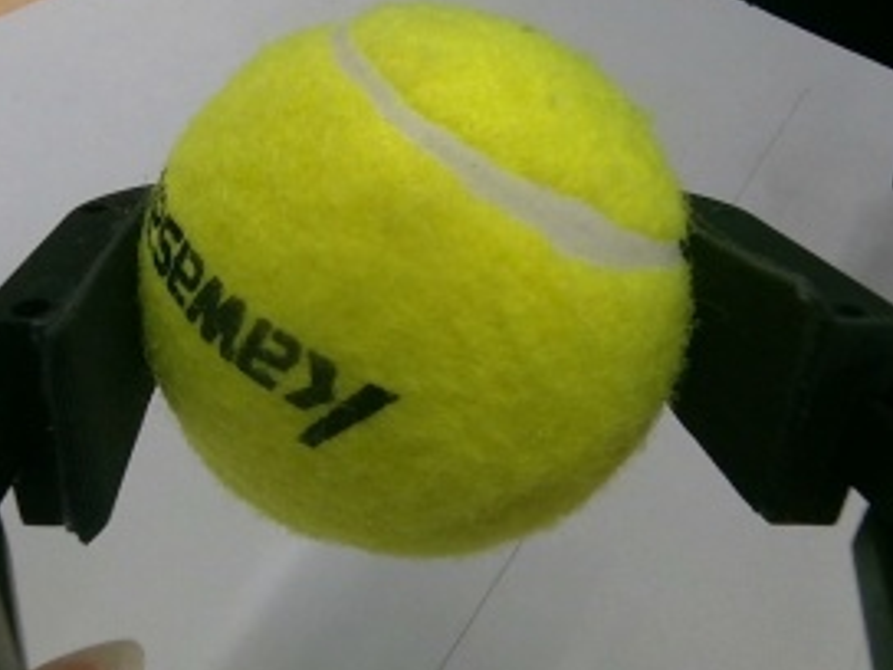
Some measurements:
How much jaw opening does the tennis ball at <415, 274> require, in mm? 65mm
